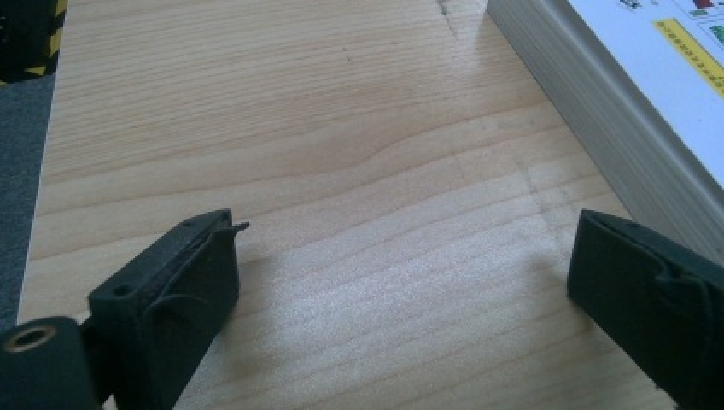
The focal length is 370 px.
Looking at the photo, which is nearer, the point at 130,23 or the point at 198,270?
the point at 198,270

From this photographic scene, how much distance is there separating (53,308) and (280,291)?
0.204 ft

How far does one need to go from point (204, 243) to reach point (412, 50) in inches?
4.15

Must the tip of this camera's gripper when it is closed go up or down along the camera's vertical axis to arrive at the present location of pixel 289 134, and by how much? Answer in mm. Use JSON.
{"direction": "up", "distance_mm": 31}

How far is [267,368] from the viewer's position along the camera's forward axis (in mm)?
93

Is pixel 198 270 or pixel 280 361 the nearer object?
pixel 198 270

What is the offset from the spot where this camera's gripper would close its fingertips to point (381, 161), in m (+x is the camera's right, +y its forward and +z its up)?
(-0.004, 0.005, 0.021)

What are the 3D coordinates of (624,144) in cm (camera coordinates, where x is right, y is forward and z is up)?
(7.4, 10.5, 1.7)

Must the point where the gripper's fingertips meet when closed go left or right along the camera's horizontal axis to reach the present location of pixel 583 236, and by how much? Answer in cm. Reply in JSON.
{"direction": "right", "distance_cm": 3.6}

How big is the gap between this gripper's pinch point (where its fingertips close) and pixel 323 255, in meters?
0.02

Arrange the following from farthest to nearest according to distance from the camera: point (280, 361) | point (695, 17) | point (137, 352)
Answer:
point (695, 17)
point (280, 361)
point (137, 352)

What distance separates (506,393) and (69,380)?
8.7cm

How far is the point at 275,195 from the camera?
114mm

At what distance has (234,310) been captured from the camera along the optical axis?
0.325 ft

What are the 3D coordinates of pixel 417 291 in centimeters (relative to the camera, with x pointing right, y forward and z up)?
(1.5, 10.0, -2.3)

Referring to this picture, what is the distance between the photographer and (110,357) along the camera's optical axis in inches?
2.30

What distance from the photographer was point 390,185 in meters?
0.12

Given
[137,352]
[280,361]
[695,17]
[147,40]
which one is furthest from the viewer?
[147,40]

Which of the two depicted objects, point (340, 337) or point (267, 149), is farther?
point (267, 149)

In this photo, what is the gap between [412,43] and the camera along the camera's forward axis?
5.56 inches

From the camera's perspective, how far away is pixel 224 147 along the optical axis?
0.400 feet

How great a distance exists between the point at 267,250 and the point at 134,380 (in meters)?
0.05

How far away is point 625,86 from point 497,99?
0.04 m

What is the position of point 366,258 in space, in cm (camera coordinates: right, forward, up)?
(0.1, 10.5, -1.5)

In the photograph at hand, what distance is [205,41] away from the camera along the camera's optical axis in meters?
0.14

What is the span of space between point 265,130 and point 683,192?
0.12m

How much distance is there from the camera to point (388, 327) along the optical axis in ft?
0.32
